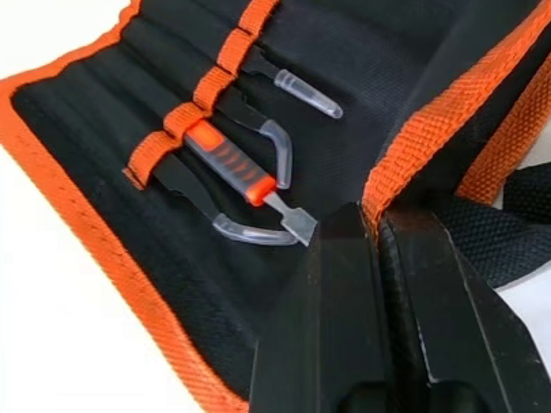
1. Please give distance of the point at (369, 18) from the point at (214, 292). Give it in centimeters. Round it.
8 centimeters
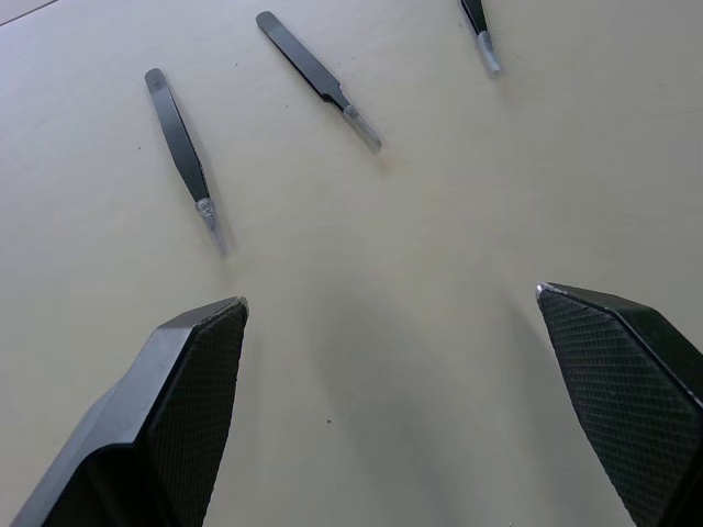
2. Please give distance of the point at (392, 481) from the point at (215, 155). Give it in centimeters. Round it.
13 centimeters
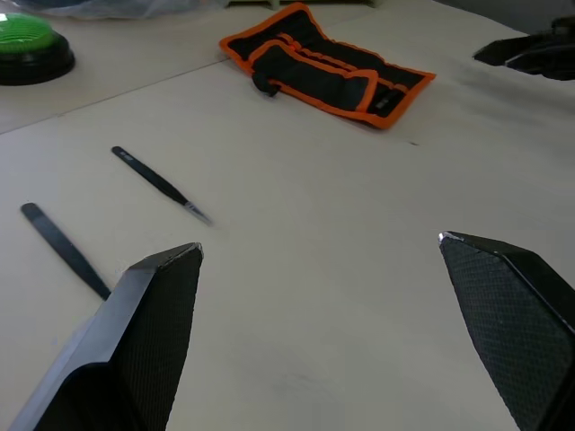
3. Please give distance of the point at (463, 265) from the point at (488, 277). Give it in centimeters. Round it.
1 centimeter
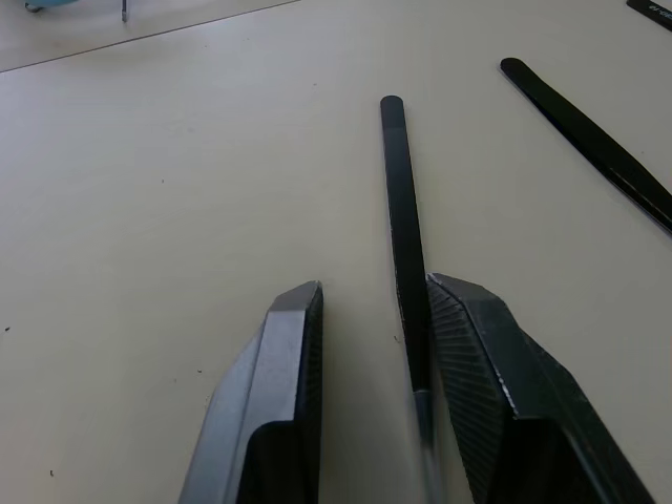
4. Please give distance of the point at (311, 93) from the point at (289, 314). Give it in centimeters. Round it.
11 centimeters
